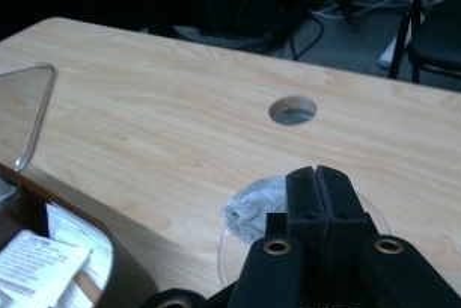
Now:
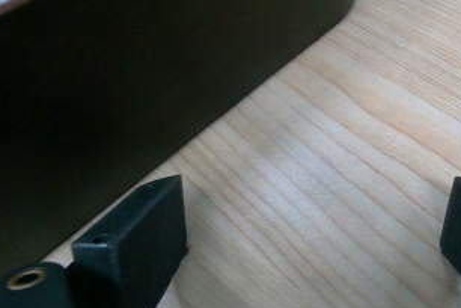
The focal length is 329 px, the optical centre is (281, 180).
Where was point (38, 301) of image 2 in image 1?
on the gripper
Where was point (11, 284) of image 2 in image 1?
on the gripper
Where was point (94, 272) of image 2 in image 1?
on the gripper
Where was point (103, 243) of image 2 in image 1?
on the gripper
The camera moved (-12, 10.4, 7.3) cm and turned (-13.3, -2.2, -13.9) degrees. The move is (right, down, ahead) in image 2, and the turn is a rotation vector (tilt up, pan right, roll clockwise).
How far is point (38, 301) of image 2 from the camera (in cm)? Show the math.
Same point in image 1: it moves with the camera, so can't triangulate
Estimated depth ≈ 5.0 cm
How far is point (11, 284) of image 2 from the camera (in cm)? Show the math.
Same point in image 1: it moves with the camera, so can't triangulate
Estimated depth ≈ 5.3 cm
